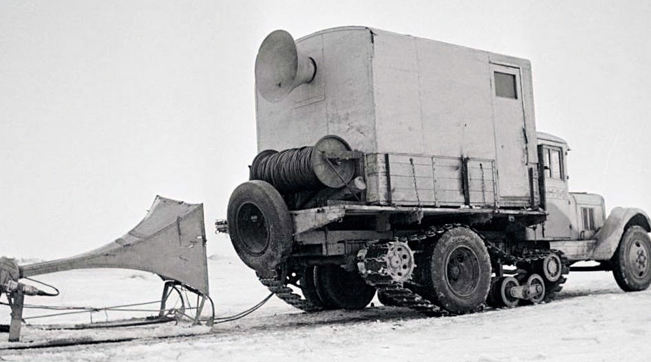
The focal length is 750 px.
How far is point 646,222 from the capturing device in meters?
15.6

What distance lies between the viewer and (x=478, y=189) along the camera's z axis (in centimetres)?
1214

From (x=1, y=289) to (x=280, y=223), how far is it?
3626 millimetres

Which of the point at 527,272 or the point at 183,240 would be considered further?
the point at 527,272

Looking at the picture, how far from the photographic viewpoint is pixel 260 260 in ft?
35.2

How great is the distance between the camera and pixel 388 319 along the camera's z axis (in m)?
11.2

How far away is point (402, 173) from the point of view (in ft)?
36.0

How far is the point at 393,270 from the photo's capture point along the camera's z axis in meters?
10.4

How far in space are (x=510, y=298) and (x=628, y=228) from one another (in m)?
4.30

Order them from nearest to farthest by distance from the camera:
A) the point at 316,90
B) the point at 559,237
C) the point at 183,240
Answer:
the point at 183,240
the point at 316,90
the point at 559,237

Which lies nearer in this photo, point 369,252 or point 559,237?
point 369,252

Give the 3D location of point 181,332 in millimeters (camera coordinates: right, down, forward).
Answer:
(-1828, 1923, 9422)

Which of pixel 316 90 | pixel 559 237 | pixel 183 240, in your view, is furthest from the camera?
pixel 559 237

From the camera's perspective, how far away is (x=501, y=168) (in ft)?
41.5

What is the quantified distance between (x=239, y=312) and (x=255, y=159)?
3201mm

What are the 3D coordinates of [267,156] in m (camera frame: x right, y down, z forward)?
(-0.91, -0.39, 11.76)

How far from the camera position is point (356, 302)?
13.7 m

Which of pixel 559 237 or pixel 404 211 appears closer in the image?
pixel 404 211

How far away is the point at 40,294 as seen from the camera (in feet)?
28.0

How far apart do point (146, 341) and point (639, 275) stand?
34.9 ft

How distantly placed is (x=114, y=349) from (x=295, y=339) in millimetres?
1979

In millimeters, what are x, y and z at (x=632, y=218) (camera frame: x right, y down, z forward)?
(6318, 780, 15386)

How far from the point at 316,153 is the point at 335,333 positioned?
2.62 meters
